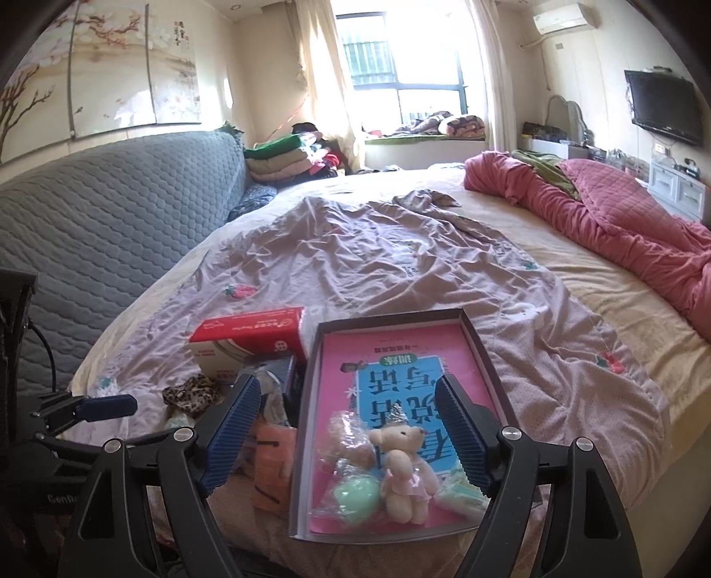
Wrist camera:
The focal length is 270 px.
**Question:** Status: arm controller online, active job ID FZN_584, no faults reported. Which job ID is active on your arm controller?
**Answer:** FZN_584

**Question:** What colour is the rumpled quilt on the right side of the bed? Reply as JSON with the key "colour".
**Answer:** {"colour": "pink"}

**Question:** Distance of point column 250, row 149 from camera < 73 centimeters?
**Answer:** no

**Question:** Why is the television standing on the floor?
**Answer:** It isn't; it's mounted on the wall.

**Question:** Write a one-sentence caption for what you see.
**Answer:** Robot grippers reach over a bed where a shallow tray holds a small teddy bear and other wrapped items, in a sunlit bedroom.

